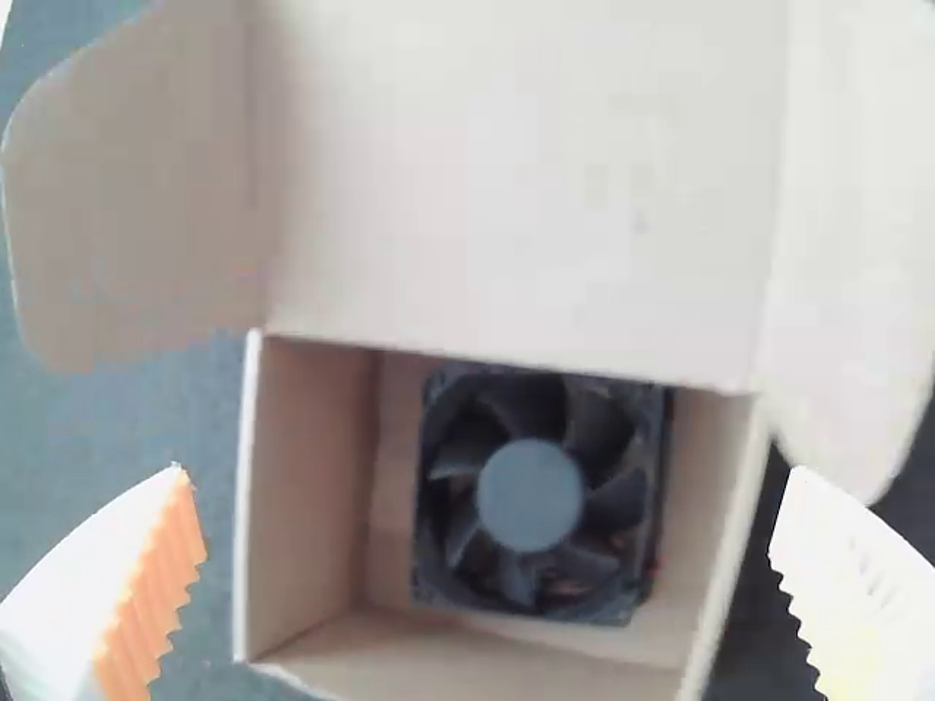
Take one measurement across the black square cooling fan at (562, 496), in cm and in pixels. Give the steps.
True size ≈ 9.6 cm
Opposite edges: (417, 483), (659, 506)
Size in the image = √((659 − 417)² + (506 − 483)²) = 243 px
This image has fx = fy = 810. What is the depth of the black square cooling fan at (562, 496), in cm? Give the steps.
Distance = focal length × true size ÷ size in the image = 810 × 9.6 ÷ 243 = 32.0 cm
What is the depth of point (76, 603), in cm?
9.5
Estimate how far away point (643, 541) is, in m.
0.301
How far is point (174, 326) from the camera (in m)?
0.229
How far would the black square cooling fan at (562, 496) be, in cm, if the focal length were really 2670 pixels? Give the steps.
Distance = focal length × true size ÷ size in the image = 2670 × 9.6 ÷ 243 = 105.5 cm
